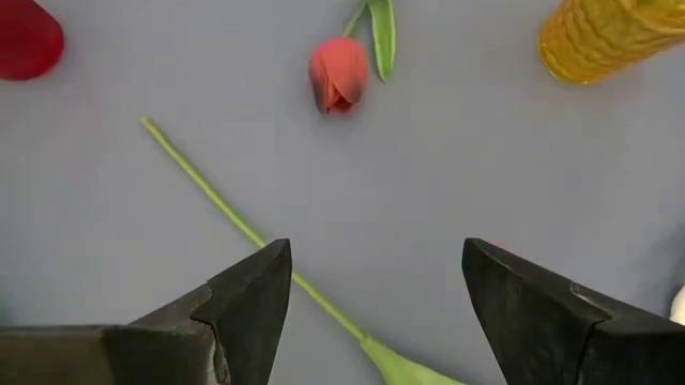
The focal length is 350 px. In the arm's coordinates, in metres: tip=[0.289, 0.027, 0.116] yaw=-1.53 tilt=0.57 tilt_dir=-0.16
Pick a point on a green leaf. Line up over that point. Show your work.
Green leaf: pixel (381, 21)
Spot straight below the gripper: (339, 263)
Error right in the picture: about 0.029 m
Error up in the picture: about 0.167 m
Picture right, in the arm's axes = (cos(yaw), sin(yaw)) = (cos(-1.53), sin(-1.53)) = (0.041, -0.999)
Picture up, in the arm's axes = (-sin(yaw), cos(yaw)) = (0.999, 0.041)
Move = error right * picture right + error up * picture up = 0.029 * (0.041, -0.999) + 0.167 * (0.999, 0.041) = (0.168, -0.022) m
New position = tip + move = (0.289, 0.027) + (0.168, -0.022) = (0.457, 0.005) m
Length of the move = sqrt(0.168^2 + (-0.022)^2) = 0.169 m
Lined up before the move (within 0.02 m)? 0.169 >= 0.02, so no
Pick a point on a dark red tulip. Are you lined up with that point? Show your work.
Dark red tulip: pixel (32, 39)
Spot straight below the gripper: (339, 263)
Error right in the picture: about -0.185 m
Error up in the picture: about 0.131 m
Picture right, in the arm's axes = (cos(yaw), sin(yaw)) = (cos(-1.53), sin(-1.53)) = (0.041, -0.999)
Picture up, in the arm's axes = (-sin(yaw), cos(yaw)) = (0.999, 0.041)
Move = error right * picture right + error up * picture up = -0.185 * (0.041, -0.999) + 0.131 * (0.999, 0.041) = (0.123, 0.190) m
New position = tip + move = (0.289, 0.027) + (0.123, 0.190) = (0.412, 0.217) m
Length of the move = sqrt(0.123^2 + 0.190^2) = 0.226 m
Lined up (within 0.02 m)? 0.226 >= 0.02, so no
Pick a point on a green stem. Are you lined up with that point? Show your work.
Green stem: pixel (146, 121)
Spot straight below the gripper: (339, 263)
Error right in the picture: about -0.126 m
Error up in the picture: about 0.090 m
Picture right, in the arm's axes = (cos(yaw), sin(yaw)) = (cos(-1.53), sin(-1.53)) = (0.041, -0.999)
Picture up, in the arm's axes = (-sin(yaw), cos(yaw)) = (0.999, 0.041)
Move = error right * picture right + error up * picture up = -0.126 * (0.041, -0.999) + 0.090 * (0.999, 0.041) = (0.085, 0.130) m
New position = tip + move = (0.289, 0.027) + (0.085, 0.130) = (0.374, 0.157) m
Length of the move = sqrt(0.085^2 + 0.130^2) = 0.155 m
Lined up (within 0.02 m)? 0.155 >= 0.02, so no
